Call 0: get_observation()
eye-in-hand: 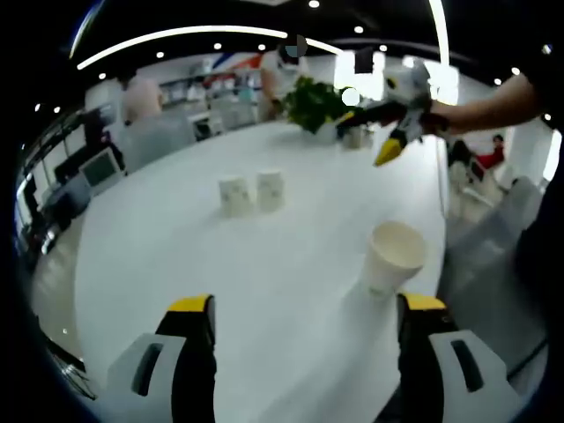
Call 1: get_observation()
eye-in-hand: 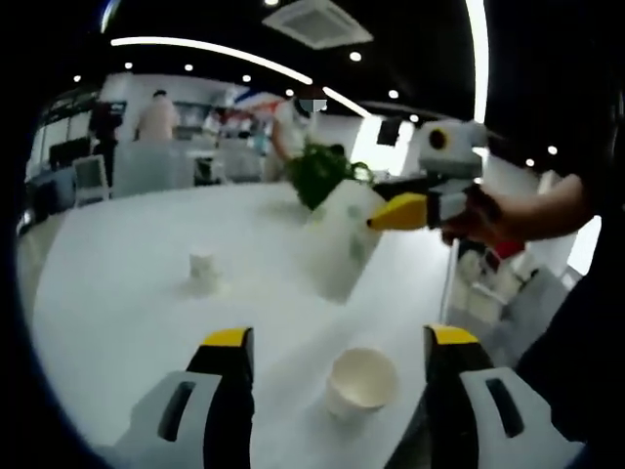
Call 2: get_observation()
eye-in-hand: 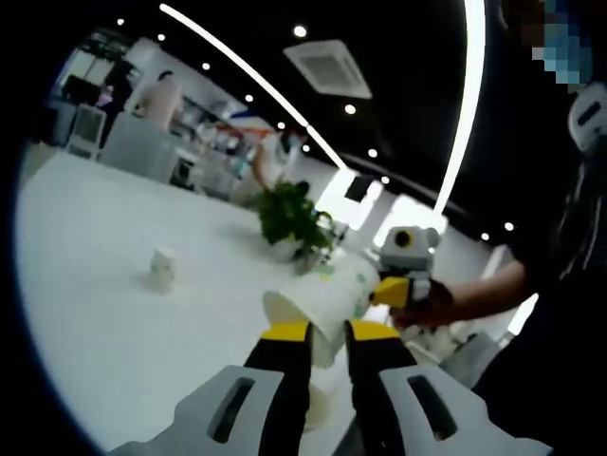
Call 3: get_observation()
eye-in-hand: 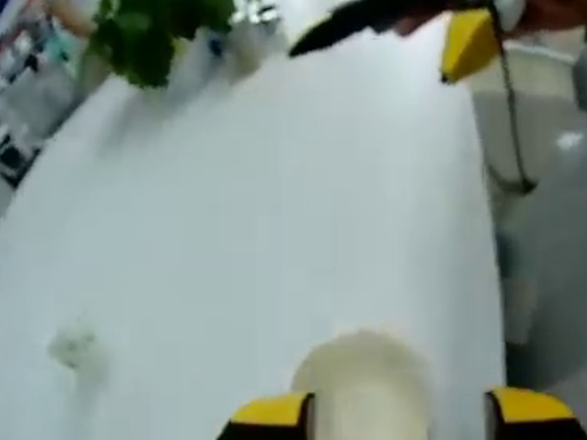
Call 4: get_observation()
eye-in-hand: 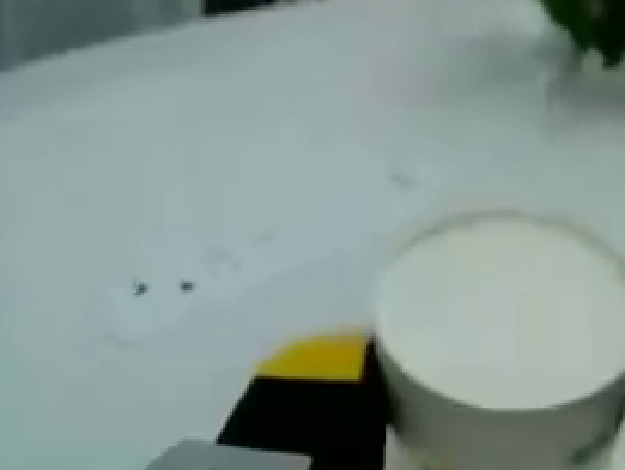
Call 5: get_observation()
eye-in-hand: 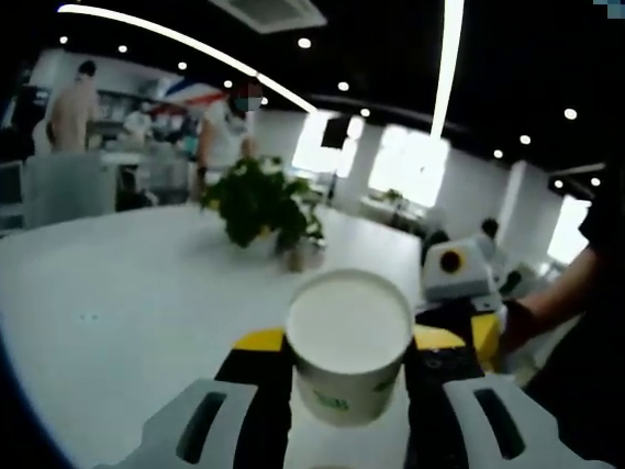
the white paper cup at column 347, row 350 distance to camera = 0.080 m
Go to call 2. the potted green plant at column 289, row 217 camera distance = 0.730 m
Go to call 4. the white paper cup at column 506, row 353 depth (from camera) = 0.081 m
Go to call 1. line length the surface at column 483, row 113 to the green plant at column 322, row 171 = 3.324 m
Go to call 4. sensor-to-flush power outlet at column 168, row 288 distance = 0.345 m
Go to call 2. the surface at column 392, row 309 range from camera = 0.263 m
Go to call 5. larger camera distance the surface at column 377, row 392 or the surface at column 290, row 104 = the surface at column 290, row 104
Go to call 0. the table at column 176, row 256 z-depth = 0.294 m
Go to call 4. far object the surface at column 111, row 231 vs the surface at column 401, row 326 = the surface at column 111, row 231
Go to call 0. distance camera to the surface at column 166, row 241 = 0.321 m
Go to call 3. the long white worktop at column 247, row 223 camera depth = 0.382 m
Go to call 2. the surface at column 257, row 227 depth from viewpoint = 1.103 m
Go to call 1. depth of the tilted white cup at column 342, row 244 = 0.146 m
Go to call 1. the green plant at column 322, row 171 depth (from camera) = 0.689 m
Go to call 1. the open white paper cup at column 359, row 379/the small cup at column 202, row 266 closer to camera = the open white paper cup
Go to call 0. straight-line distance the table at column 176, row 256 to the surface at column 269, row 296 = 0.201 m
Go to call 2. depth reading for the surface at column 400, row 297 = 0.169 m
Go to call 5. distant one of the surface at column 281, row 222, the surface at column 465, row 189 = the surface at column 465, row 189
